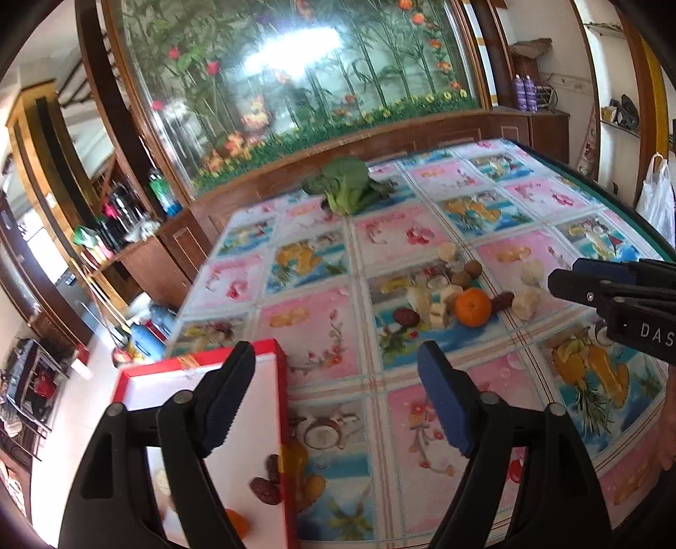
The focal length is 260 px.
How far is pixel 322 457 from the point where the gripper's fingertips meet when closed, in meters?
0.12

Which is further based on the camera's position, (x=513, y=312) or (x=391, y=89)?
(x=391, y=89)

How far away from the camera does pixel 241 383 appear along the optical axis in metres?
0.09

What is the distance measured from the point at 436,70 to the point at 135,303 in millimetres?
2479

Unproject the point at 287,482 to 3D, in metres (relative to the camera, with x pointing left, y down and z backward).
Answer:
(0.034, 0.148, -0.143)

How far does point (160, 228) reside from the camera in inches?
46.21

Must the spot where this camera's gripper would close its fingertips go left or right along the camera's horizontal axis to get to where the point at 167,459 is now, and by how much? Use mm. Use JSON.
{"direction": "left", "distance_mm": 42}

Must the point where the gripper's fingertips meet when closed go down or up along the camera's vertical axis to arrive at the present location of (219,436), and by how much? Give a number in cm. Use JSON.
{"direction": "down", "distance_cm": 1.7}

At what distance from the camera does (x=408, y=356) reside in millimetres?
222

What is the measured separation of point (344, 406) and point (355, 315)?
0.342 ft

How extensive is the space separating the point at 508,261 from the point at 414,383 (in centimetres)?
18.5

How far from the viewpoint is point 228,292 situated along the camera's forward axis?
391 mm

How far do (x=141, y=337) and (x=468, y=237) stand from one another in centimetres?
172.2

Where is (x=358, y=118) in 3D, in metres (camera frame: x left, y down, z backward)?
(-0.118, -0.806, -1.134)

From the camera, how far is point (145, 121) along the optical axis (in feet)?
3.03

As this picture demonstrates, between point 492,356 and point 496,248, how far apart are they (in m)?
0.15

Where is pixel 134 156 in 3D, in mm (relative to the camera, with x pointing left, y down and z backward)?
(1176, -713, -1051)

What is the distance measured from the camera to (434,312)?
22.1 cm

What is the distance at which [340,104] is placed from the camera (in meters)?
1.10

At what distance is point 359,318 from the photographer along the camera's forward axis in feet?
0.90

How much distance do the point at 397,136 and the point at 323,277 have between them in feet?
3.60

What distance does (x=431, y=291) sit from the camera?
10.57 inches

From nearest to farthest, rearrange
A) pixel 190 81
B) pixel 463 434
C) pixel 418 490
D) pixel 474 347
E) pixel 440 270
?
pixel 463 434
pixel 418 490
pixel 474 347
pixel 440 270
pixel 190 81

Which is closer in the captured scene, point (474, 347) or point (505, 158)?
point (474, 347)

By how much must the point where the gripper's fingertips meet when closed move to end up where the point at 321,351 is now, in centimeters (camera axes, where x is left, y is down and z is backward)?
(1.4, 4.0, -12.6)

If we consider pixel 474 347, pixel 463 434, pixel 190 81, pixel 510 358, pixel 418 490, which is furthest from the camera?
pixel 190 81

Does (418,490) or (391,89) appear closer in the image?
(418,490)
